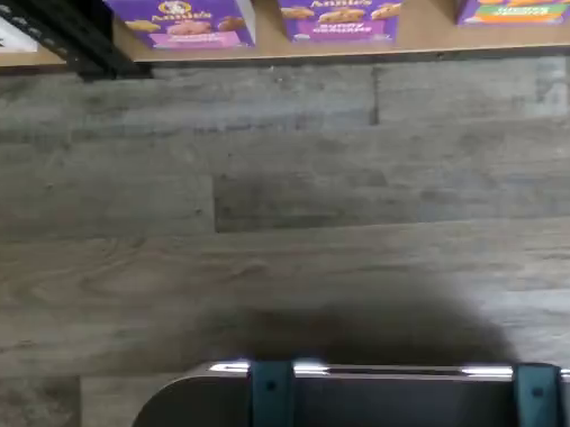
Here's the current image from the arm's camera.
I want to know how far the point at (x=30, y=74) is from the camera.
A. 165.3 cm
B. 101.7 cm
B. 101.7 cm
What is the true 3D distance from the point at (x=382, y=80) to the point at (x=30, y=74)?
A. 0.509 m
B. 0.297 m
A. 0.509 m
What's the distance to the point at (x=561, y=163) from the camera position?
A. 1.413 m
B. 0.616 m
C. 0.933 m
C. 0.933 m
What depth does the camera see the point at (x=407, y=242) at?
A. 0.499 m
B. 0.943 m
B. 0.943 m
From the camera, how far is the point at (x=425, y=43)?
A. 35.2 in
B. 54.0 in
A. 35.2 in
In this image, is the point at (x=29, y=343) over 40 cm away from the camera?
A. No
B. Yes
B. Yes
